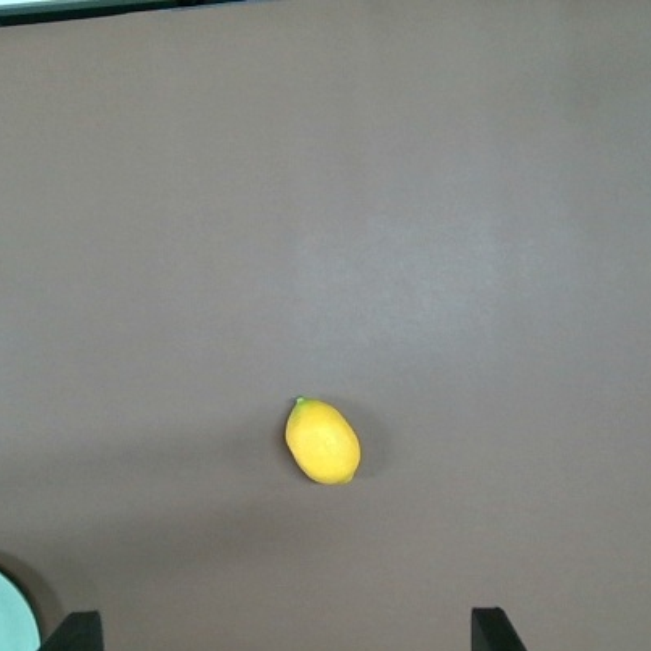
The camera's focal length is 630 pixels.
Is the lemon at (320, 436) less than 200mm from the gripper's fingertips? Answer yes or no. no
